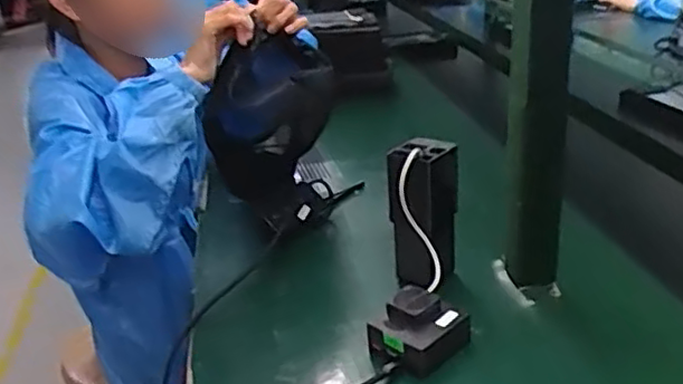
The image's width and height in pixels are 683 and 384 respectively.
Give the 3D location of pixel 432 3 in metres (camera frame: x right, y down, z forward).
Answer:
(0.350, -0.727, 2.706)

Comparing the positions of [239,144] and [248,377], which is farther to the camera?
[239,144]

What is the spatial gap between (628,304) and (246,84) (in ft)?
1.57

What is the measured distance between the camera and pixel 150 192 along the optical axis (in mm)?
753

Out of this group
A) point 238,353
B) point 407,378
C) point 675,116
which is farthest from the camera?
point 675,116

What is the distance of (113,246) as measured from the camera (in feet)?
2.49

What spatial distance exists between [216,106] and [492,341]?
0.41 m

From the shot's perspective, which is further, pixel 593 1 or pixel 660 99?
pixel 593 1

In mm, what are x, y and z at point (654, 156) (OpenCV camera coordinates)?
(450, -51, 1001)

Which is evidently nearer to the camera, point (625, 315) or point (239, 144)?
point (625, 315)

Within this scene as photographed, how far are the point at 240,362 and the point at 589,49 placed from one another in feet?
5.06

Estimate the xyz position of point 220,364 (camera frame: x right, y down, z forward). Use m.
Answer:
(-0.117, 0.167, 0.674)

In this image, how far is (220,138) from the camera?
84.9 centimetres

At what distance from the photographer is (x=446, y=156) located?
0.72 metres

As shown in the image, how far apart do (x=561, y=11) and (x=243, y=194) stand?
45.5 cm

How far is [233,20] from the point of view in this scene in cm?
76.4

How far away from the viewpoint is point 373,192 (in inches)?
39.44

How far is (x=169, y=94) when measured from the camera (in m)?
0.75

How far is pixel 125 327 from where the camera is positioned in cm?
98.4

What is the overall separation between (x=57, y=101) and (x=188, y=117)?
0.22 meters

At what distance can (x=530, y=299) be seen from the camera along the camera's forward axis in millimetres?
724

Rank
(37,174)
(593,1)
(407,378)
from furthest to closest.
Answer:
(593,1)
(37,174)
(407,378)

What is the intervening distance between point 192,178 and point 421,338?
0.51 metres
